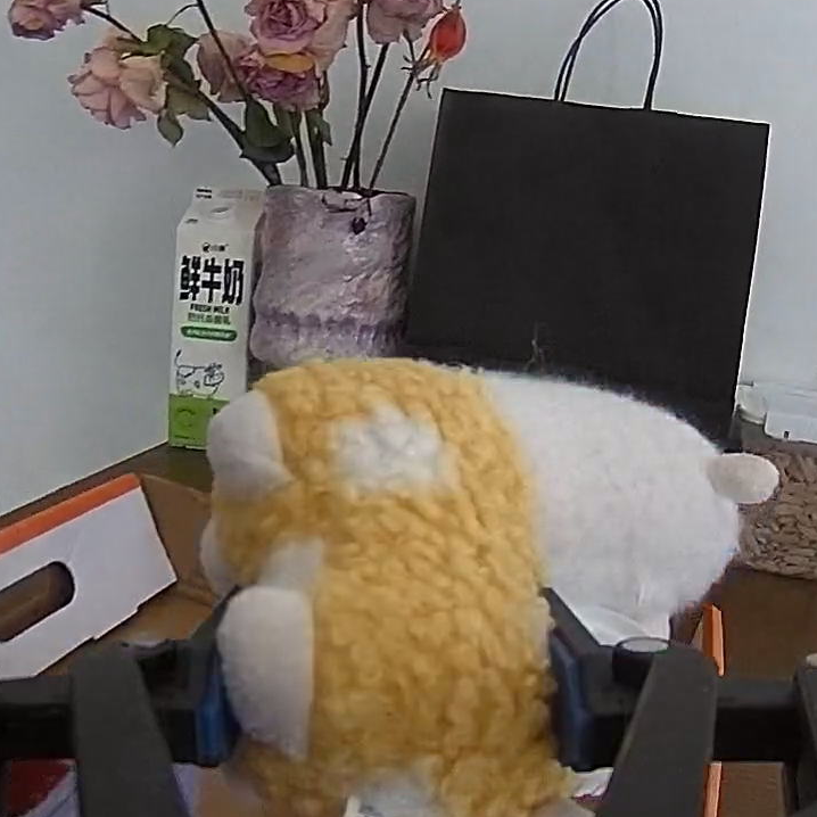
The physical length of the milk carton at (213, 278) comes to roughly 23.2cm.
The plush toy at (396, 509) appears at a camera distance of 12.5cm.
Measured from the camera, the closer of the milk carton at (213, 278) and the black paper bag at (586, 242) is the black paper bag.
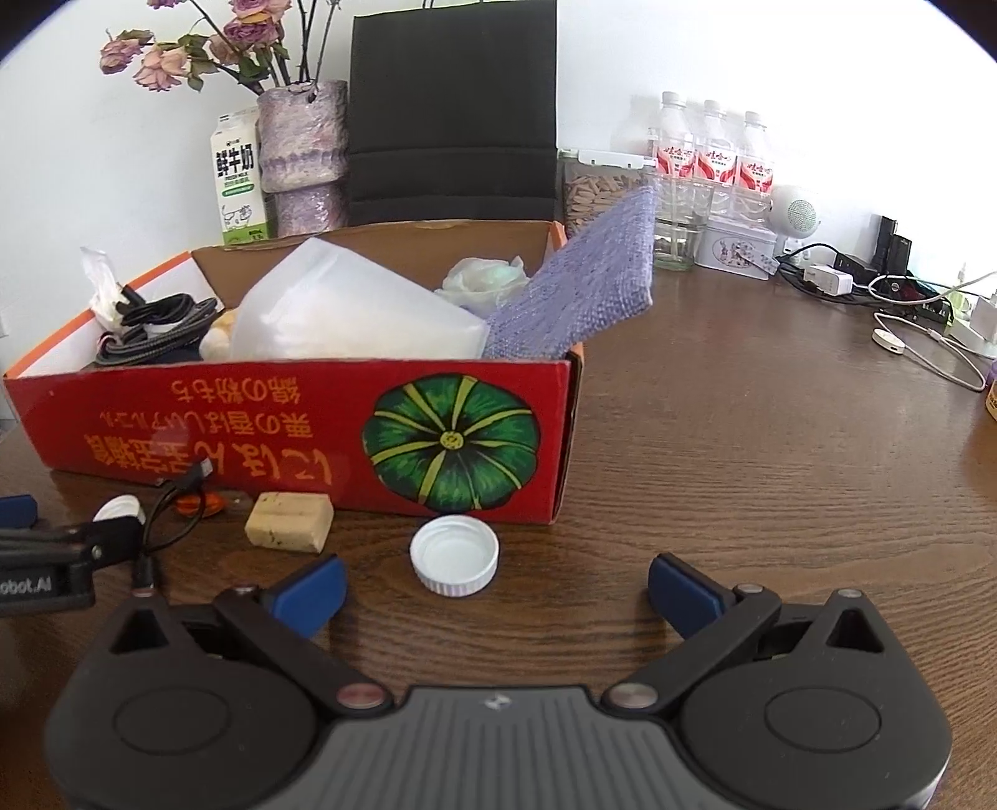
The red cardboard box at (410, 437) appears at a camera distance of 15.1cm.
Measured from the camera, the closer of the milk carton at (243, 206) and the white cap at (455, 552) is the white cap.
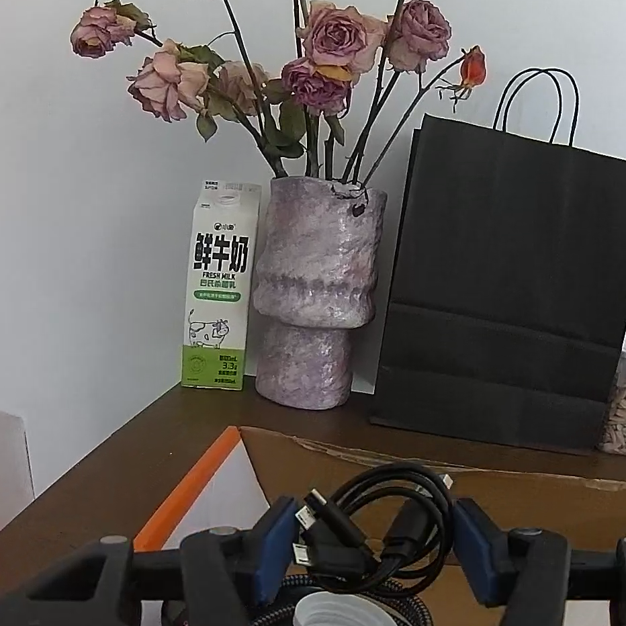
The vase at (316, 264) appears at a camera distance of 48.0cm.
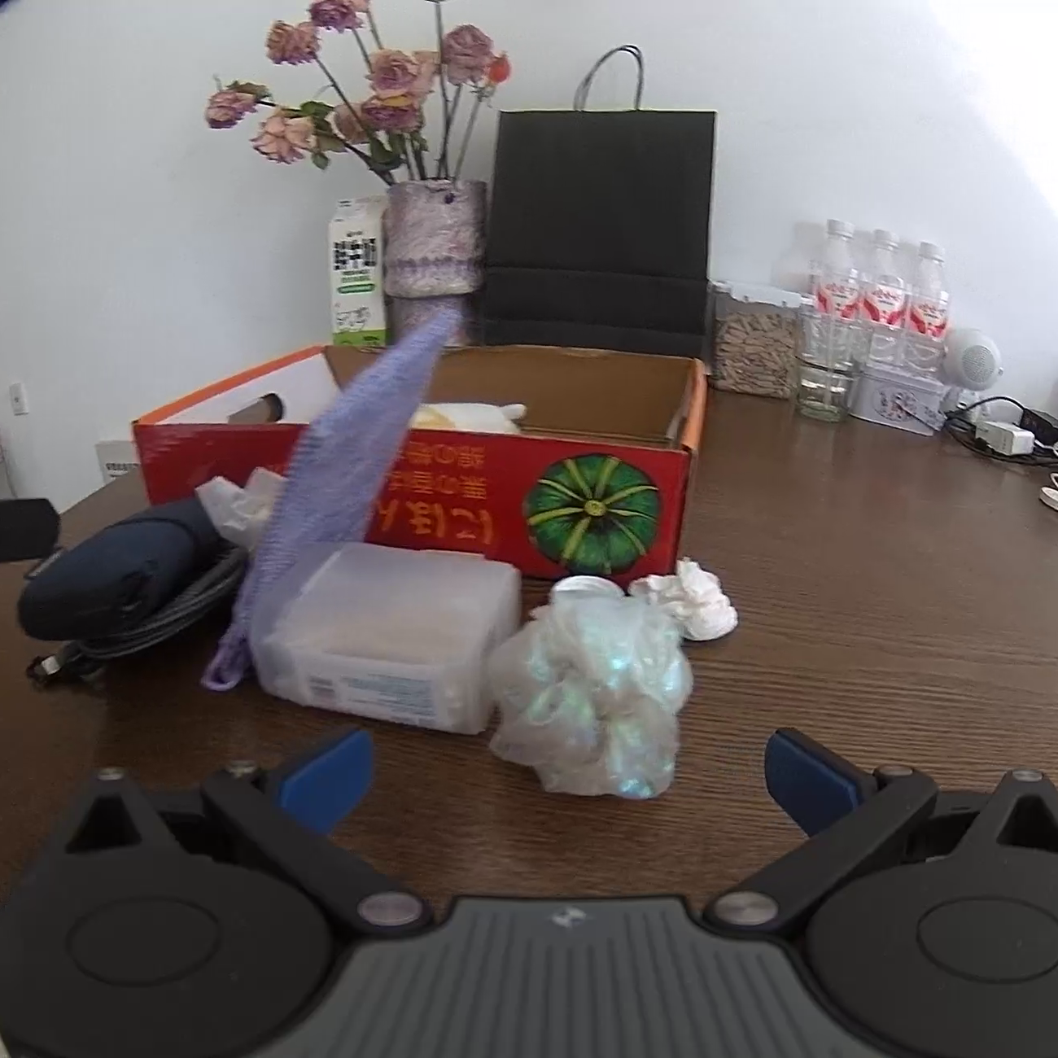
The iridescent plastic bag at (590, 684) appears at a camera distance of 16.2cm.
